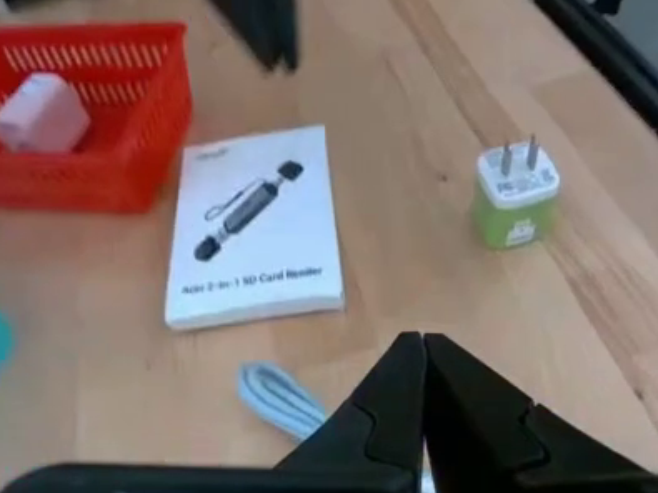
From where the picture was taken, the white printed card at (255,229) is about 11.0 inches away.
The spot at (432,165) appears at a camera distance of 12.3 inches.
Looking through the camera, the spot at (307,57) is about 15.4 inches away.
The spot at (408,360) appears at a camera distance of 3.5 inches.
